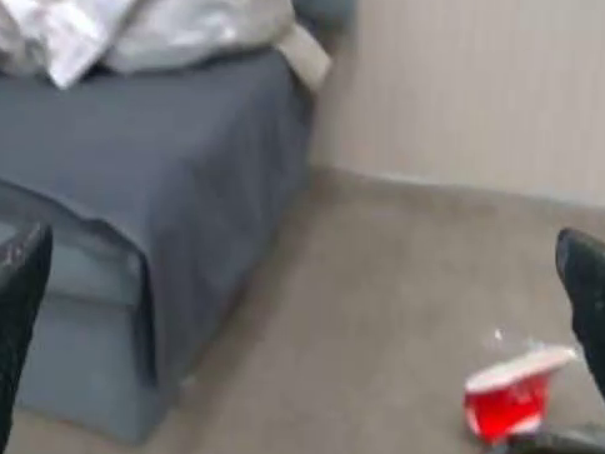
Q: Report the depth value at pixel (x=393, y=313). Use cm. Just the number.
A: 98.9
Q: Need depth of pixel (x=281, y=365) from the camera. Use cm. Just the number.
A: 87.8
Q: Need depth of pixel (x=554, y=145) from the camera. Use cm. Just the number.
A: 125.8
